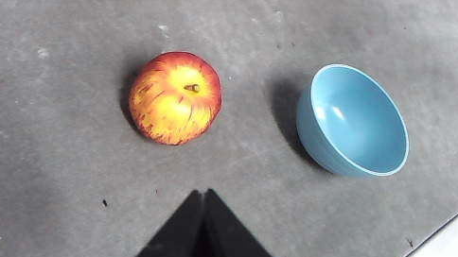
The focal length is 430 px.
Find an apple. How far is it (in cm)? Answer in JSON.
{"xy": [175, 98], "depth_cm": 33.0}
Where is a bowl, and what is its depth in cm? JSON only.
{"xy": [353, 120], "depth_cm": 47.8}
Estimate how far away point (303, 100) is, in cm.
42.5
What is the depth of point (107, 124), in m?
0.361
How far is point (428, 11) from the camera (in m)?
0.735
